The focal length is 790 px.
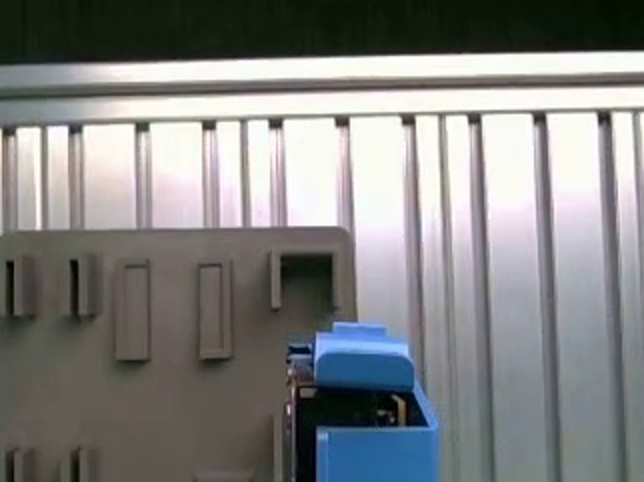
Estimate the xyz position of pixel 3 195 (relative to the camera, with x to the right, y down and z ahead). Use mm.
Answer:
(-188, -27, 463)

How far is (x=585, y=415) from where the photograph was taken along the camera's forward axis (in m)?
0.471

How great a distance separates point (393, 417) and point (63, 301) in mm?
336

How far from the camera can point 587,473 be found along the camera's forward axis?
0.467 meters

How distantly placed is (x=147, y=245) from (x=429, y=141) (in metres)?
0.178

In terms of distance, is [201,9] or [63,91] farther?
[201,9]

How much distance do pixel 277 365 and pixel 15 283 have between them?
15.3 cm

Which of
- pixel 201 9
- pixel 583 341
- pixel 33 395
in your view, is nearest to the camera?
pixel 33 395

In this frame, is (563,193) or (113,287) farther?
(563,193)

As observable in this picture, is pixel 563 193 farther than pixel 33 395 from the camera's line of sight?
Yes

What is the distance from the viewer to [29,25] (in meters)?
1.271

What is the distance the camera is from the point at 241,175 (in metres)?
0.472

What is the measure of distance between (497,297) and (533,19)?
38.19 inches

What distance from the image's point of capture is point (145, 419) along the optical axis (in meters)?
0.446

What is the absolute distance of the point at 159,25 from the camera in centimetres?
128.3

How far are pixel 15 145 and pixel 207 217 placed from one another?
121mm

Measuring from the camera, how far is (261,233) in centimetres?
45.9

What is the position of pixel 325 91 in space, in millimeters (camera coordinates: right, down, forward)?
(2, -89, 479)

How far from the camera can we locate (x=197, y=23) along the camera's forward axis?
1287 mm

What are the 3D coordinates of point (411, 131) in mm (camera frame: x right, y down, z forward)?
(54, -66, 484)

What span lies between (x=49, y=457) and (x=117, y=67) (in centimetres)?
23.1

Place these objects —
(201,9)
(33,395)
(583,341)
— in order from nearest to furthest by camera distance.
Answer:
(33,395), (583,341), (201,9)

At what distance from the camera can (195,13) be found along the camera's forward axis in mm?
1288
